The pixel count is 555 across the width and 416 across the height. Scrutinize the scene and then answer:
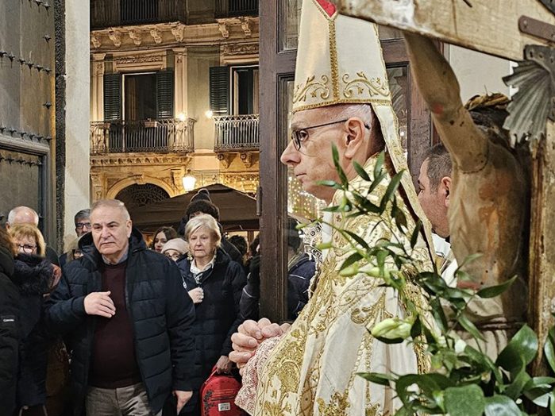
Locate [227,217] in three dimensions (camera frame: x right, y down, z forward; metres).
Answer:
(-0.71, 0.13, 13.54)

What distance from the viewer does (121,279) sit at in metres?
5.00

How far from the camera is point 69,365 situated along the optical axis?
17.7 ft

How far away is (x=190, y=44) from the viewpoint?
25.1 m

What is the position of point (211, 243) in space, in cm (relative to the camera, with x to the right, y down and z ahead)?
(-40, 21, 578)

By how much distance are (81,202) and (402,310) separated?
570 centimetres

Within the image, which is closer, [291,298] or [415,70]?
[415,70]

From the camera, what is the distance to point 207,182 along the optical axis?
82.1 feet

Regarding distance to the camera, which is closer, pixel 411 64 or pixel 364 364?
pixel 411 64

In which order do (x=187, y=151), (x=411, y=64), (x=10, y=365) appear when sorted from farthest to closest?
(x=187, y=151) > (x=10, y=365) > (x=411, y=64)

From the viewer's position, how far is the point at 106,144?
2564 cm

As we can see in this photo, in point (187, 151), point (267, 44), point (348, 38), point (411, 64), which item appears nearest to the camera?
point (411, 64)

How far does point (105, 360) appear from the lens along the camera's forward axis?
191 inches

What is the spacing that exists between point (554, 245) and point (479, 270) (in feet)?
0.40

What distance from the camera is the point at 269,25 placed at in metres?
3.97

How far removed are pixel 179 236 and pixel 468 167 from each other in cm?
623

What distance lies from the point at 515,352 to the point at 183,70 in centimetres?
2406

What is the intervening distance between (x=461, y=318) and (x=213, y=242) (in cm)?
455

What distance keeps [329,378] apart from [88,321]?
2958mm

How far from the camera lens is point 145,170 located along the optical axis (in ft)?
83.1

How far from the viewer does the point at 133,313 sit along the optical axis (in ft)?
16.1

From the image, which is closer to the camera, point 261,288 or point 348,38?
point 348,38

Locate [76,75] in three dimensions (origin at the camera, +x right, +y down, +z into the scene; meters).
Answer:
(-1.58, -1.05, 7.50)
